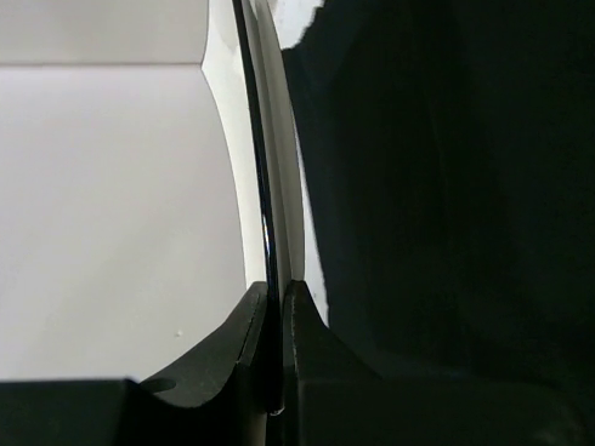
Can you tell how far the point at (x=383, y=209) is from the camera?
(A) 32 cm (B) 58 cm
A
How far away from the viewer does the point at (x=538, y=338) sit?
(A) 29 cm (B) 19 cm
B
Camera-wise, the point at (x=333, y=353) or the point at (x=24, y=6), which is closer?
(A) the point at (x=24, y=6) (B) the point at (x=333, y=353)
B
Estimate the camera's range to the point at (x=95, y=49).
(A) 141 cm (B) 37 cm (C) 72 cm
C
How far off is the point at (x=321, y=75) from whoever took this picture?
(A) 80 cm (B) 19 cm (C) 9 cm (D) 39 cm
D
